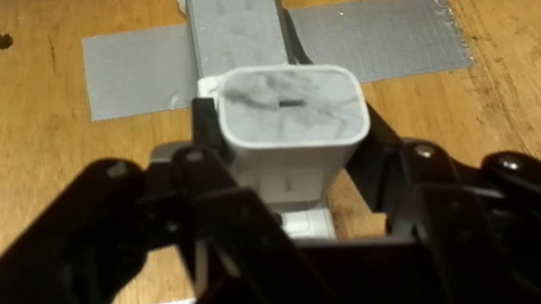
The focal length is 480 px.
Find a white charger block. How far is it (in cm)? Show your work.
Location: (292, 109)
Edge pixels: (226, 140), (368, 129)
Size in pixels = sqrt((368 - 226)^2 + (140 - 129)^2) = 142 px
Real size ≈ 4.2 cm
Depth = focal length * real size / size in pixels = 480 * 4.2 / 142 = 14.2 cm
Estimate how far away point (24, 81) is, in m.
0.238
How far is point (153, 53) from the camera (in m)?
0.243
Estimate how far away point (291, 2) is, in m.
0.254
